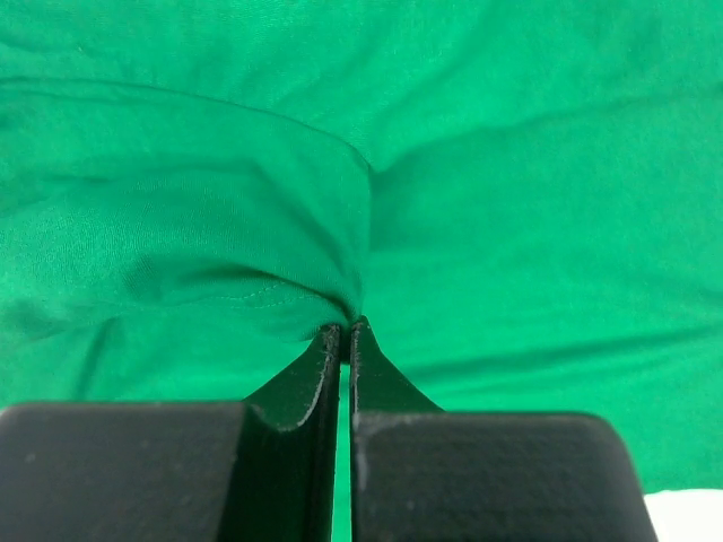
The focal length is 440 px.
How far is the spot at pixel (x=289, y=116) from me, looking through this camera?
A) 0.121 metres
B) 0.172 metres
B
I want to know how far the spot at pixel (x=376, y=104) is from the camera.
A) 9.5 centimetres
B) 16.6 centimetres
B
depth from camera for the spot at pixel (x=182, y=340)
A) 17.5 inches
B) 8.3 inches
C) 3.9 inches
B
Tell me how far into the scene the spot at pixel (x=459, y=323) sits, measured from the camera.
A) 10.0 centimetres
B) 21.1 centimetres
B
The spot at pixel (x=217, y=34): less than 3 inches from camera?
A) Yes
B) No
B
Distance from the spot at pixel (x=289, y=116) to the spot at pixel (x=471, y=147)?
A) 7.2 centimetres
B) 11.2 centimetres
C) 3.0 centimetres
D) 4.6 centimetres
A
